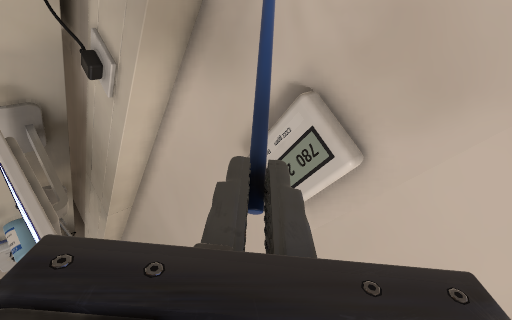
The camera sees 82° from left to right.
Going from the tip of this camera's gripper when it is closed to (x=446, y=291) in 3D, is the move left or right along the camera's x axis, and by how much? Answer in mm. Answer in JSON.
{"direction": "right", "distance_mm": 45}

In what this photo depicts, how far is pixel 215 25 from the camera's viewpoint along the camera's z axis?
394 millimetres

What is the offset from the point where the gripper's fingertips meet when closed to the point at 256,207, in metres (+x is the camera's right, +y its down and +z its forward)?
(-0.001, 0.017, -0.010)

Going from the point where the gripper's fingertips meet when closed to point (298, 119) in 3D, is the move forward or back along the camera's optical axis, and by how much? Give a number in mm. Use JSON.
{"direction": "forward", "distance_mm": 137}

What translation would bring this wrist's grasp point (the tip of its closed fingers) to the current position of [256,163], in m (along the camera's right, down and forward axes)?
(-0.001, -0.006, 0.001)

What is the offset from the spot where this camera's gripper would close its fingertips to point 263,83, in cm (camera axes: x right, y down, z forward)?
(0.4, -5.7, 2.6)

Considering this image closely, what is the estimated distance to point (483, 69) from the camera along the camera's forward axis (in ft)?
0.67

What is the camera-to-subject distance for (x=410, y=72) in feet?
0.78

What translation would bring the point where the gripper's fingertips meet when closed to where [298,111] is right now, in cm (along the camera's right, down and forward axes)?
(4.2, -5.6, 13.4)

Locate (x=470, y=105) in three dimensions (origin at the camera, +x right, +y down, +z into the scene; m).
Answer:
(0.155, -0.039, 0.215)

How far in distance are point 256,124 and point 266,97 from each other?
0.02m

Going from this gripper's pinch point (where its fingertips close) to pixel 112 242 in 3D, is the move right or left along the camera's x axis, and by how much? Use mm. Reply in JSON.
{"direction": "left", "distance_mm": 37}

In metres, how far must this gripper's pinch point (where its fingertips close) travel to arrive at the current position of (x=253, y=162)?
0.007

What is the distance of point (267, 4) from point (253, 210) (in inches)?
6.28

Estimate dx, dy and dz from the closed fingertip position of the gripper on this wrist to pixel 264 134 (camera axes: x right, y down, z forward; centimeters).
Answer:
(0.4, -2.3, 1.1)

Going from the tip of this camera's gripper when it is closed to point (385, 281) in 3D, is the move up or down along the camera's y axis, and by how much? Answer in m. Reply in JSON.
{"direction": "down", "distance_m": 0.022}

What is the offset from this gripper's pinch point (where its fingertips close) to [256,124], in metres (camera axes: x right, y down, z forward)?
(0.000, -0.029, 0.013)

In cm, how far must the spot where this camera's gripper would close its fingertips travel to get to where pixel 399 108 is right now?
15.9

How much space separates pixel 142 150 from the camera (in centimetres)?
66.9
